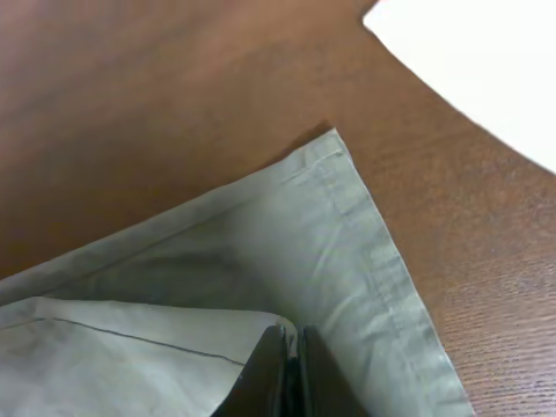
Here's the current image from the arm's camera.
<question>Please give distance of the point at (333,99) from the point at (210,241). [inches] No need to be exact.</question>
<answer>Approximately 5 in.</answer>
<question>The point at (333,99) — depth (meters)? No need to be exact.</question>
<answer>Somewhere near 0.23 m.</answer>
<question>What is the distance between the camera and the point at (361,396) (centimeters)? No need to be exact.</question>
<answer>21 cm from the camera.</answer>
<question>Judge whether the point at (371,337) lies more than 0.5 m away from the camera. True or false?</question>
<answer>False</answer>
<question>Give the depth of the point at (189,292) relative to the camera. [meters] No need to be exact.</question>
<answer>Maybe 0.26 m.</answer>
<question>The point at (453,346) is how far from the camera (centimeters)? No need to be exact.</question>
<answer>About 20 cm from the camera.</answer>
